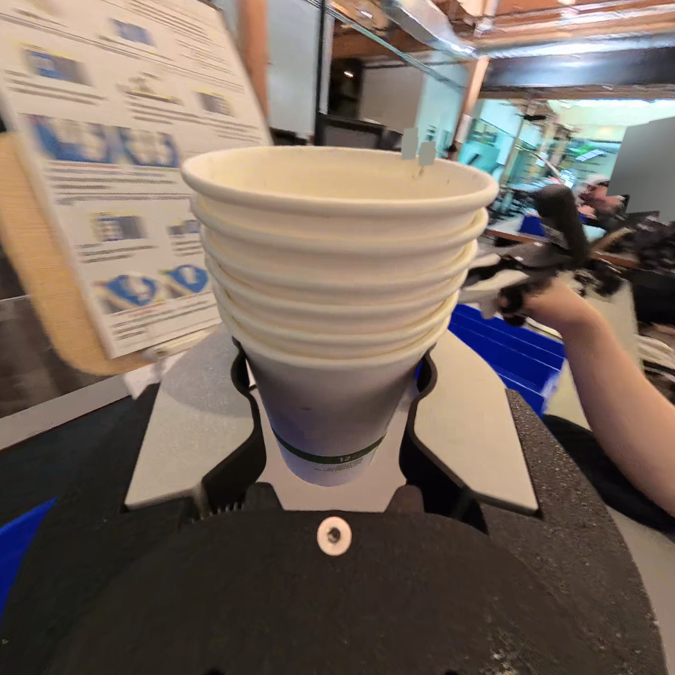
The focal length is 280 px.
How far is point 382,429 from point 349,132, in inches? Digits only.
40.0
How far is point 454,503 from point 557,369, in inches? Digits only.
25.1
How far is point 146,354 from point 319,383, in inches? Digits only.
12.5
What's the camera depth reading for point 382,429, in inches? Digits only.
4.9
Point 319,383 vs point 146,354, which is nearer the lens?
point 319,383
